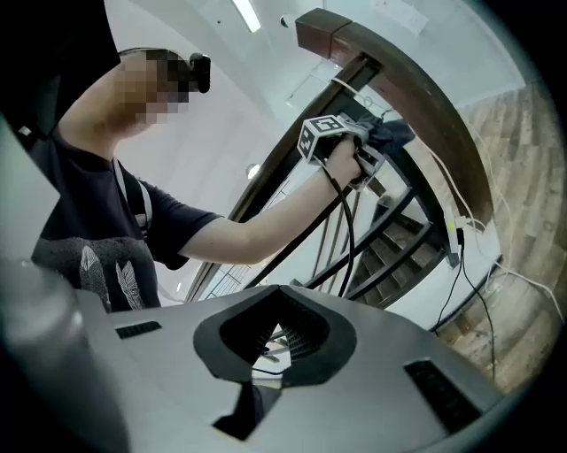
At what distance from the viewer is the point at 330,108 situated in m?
0.285

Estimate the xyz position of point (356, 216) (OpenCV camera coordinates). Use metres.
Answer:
(1.000, -0.089, 1.686)

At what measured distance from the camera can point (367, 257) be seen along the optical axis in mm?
1657

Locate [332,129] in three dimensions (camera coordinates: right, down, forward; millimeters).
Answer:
(88, -166, 202)

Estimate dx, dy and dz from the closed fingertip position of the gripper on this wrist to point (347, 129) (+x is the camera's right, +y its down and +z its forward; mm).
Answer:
(123, -220, 91)

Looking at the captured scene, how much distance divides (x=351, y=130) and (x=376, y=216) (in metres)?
1.766

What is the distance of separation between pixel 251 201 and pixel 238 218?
0.258 feet

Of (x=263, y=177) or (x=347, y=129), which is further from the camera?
(x=263, y=177)

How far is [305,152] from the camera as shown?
0.249m

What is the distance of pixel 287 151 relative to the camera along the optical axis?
0.338m

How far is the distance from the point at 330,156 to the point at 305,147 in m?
0.054

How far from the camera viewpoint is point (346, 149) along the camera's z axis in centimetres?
21.4

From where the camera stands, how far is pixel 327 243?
1.904m

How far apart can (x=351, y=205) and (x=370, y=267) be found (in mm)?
850

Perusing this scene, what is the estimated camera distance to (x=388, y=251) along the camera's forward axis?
1230 millimetres

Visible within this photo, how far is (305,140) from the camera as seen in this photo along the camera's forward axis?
0.238 metres

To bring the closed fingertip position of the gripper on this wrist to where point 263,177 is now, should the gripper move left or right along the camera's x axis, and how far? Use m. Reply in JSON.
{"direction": "left", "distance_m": 0.049}

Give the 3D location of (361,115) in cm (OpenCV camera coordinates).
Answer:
(21.8, -30.2, 28.3)

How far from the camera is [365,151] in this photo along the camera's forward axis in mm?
208

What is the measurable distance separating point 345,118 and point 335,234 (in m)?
1.705

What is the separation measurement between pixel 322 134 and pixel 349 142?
5.7 centimetres
